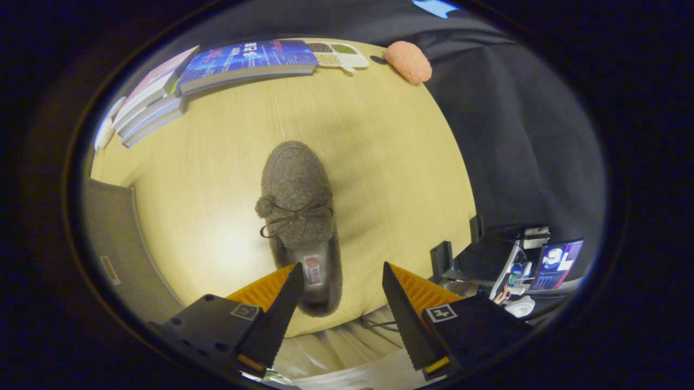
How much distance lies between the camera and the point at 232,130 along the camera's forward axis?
205mm

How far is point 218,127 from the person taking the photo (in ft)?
0.639

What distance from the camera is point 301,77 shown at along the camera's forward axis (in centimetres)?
26.3

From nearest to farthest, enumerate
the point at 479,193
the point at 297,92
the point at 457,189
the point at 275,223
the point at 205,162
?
the point at 275,223, the point at 205,162, the point at 297,92, the point at 457,189, the point at 479,193

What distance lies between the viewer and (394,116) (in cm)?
33.6

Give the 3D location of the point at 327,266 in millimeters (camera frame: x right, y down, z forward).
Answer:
(-24, 75, 170)

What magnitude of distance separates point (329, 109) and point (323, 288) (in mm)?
315

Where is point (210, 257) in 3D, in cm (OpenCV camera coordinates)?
(-19.1, 8.6, 17.2)

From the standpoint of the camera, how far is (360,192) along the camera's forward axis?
0.276 m

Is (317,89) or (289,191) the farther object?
(317,89)

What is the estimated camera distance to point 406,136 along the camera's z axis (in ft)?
1.109

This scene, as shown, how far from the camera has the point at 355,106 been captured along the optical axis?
29.9cm

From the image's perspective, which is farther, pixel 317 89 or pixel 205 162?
pixel 317 89

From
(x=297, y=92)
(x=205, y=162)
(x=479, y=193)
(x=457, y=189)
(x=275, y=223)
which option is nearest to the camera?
(x=275, y=223)

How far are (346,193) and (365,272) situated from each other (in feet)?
0.489

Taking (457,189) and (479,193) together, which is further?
(479,193)

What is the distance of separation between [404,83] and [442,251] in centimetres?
51.7

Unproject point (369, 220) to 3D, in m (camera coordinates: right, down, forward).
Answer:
(0.028, 0.033, 0.277)

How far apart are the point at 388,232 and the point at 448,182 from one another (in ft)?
0.707

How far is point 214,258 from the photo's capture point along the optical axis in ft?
0.574

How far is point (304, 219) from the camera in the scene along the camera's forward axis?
16.1 centimetres

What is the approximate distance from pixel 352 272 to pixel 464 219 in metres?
0.323

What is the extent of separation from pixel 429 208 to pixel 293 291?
0.998 feet
